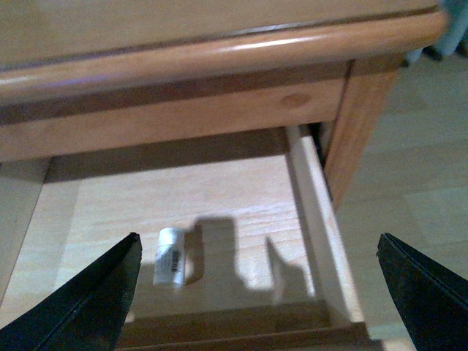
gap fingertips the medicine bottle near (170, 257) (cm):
22
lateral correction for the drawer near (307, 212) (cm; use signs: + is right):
+7
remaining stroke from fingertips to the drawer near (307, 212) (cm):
18
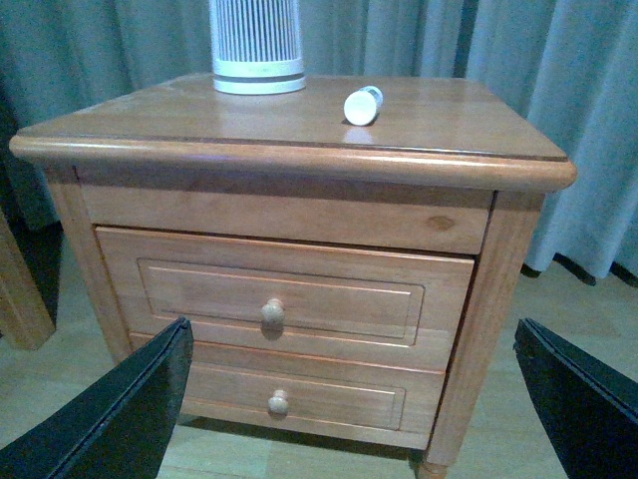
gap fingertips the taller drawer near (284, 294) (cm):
32
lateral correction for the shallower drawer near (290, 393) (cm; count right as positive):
-4
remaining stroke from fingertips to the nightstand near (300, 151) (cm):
24
